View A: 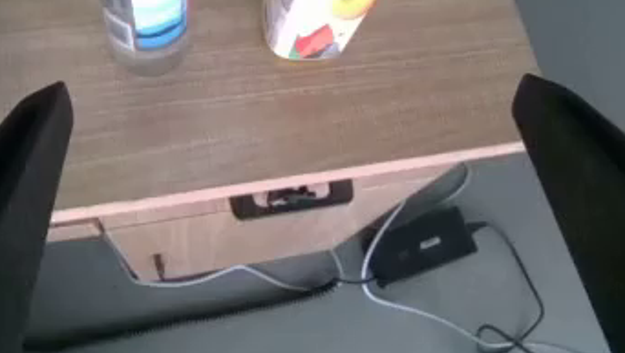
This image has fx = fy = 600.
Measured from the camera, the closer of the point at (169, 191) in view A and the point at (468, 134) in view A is the point at (169, 191) in view A.
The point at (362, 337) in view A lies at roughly forty-five inches from the camera.
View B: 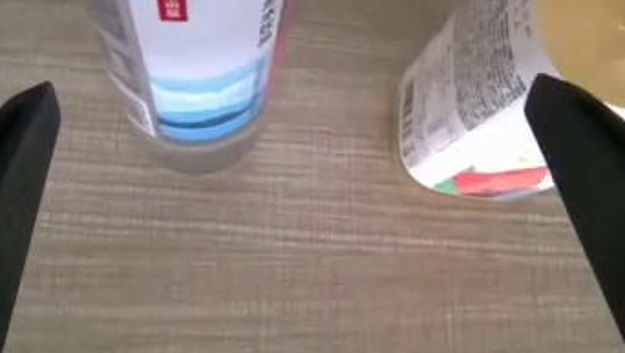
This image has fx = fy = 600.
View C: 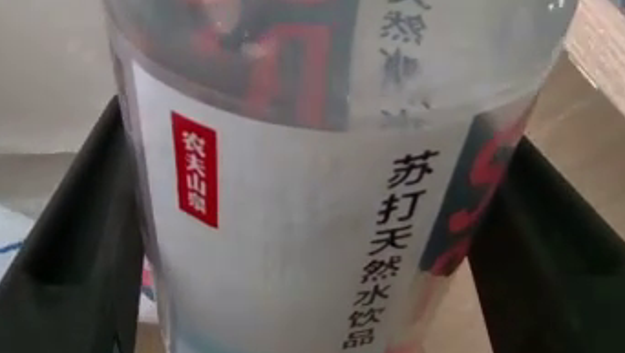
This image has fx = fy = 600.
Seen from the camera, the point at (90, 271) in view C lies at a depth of three inches.
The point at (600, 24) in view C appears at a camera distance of ten inches.
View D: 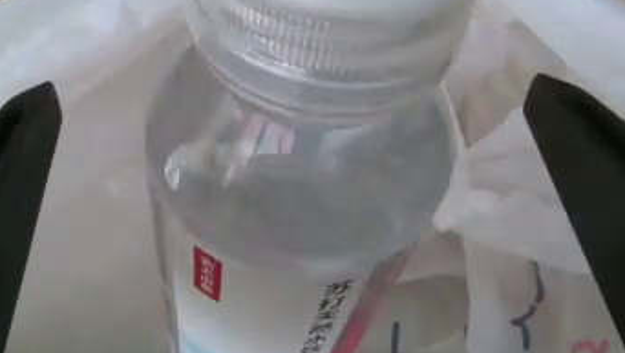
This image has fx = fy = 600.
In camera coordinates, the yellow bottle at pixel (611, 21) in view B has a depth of five inches.
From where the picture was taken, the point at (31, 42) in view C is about thirteen inches away.
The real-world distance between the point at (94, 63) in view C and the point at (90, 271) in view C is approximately eleven inches.
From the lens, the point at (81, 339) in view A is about forty inches away.
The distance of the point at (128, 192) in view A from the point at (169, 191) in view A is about one inch.
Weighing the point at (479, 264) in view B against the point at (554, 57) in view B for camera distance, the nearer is the point at (554, 57) in view B.
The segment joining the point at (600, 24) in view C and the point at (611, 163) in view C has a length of three inches.
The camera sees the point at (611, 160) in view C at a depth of twelve inches.
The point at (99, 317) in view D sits eight inches from the camera.
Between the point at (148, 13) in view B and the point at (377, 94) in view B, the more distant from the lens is the point at (377, 94) in view B.
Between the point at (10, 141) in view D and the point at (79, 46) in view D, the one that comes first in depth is the point at (10, 141) in view D.
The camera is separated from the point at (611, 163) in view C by twelve inches.
